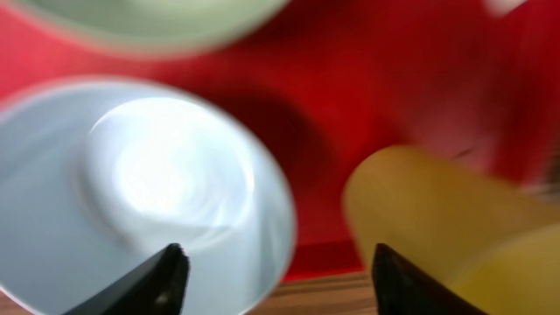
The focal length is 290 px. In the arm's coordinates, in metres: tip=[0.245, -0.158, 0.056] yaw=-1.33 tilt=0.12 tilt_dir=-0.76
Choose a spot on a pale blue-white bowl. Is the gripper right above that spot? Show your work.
Pale blue-white bowl: pixel (150, 183)
Spot straight below the gripper: (267, 174)
Offset right in the picture: about -0.061 m
Offset up in the picture: about -0.002 m
Picture right, in the arm's axes = (cos(yaw), sin(yaw)) = (cos(-1.33), sin(-1.33)) = (0.238, -0.971)
Picture up, in the arm's axes = (-sin(yaw), cos(yaw)) = (0.971, 0.238)
Move = offset right * picture right + offset up * picture up = -0.061 * (0.238, -0.971) + (-0.002) * (0.971, 0.238) = (-0.016, 0.059) m
New position = tip + move = (0.245, -0.158) + (-0.016, 0.059) = (0.229, -0.099) m
Length of the move = sqrt((-0.016)^2 + 0.059^2) = 0.061 m
Lined up (within 0.02 m)? 0.061 >= 0.02, so no
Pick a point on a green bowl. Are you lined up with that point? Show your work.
Green bowl: pixel (150, 17)
Spot straight below the gripper: (267, 174)
Offset right in the picture: about -0.049 m
Offset up in the picture: about 0.076 m
Picture right, in the arm's axes = (cos(yaw), sin(yaw)) = (cos(-1.33), sin(-1.33)) = (0.238, -0.971)
Picture up, in the arm's axes = (-sin(yaw), cos(yaw)) = (0.971, 0.238)
Move = offset right * picture right + offset up * picture up = -0.049 * (0.238, -0.971) + 0.076 * (0.971, 0.238) = (0.062, 0.066) m
New position = tip + move = (0.245, -0.158) + (0.062, 0.066) = (0.307, -0.092) m
Length of the move = sqrt(0.062^2 + 0.066^2) = 0.091 m
Lined up (within 0.02 m)? 0.091 >= 0.02, so no
